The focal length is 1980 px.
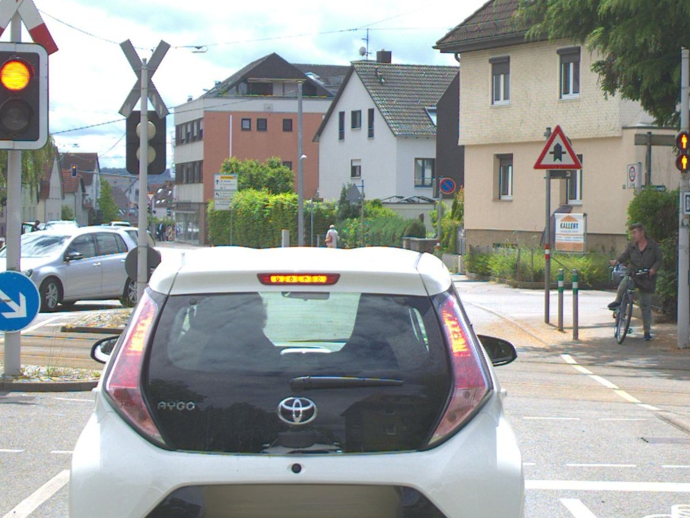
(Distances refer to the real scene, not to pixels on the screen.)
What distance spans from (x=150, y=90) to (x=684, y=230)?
8.75 meters

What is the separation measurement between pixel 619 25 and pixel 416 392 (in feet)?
75.5

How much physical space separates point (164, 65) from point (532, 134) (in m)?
26.9

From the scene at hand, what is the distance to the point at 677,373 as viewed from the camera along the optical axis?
23.9 metres

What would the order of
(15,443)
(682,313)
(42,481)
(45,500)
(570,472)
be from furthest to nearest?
(682,313) > (15,443) > (570,472) > (42,481) > (45,500)

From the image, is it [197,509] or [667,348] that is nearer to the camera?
[197,509]

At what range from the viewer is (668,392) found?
2133 centimetres

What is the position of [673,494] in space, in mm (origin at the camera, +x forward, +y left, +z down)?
(12163, -2027, 1438)

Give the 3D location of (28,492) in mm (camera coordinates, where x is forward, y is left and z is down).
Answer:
(11666, 1864, 1365)

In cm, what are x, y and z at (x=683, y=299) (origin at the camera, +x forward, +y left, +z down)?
(3053, -524, 62)

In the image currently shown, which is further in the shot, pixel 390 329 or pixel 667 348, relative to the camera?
pixel 667 348

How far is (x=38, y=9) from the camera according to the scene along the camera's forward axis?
62.7 feet

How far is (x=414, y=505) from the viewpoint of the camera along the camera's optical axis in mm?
6707

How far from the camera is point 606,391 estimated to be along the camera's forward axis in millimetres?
21263

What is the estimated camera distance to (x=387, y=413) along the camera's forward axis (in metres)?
6.78

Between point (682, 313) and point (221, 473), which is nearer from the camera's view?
point (221, 473)

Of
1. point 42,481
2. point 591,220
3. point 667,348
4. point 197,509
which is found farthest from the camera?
point 591,220

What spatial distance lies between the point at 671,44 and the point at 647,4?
11.4 feet

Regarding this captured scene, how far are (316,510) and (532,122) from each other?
5081 cm

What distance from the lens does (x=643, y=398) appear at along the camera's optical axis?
2057 centimetres

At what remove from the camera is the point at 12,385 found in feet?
60.8

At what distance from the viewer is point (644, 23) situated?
90.6 feet

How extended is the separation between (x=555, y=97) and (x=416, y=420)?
49.7 meters
